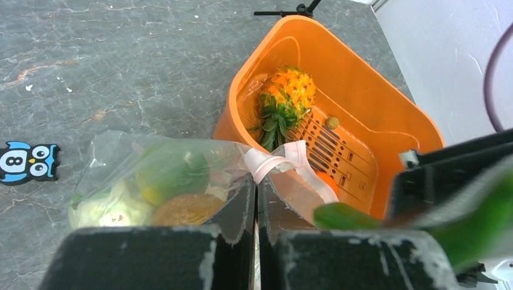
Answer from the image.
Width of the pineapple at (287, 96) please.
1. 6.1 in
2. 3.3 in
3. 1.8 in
2

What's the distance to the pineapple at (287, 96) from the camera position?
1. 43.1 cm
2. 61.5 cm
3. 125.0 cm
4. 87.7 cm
1

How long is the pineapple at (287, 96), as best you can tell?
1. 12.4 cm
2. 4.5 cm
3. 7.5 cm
1

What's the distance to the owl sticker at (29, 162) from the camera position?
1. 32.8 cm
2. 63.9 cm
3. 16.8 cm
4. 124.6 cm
1

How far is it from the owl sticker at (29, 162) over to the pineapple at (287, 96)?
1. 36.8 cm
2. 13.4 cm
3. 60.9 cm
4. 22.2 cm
1

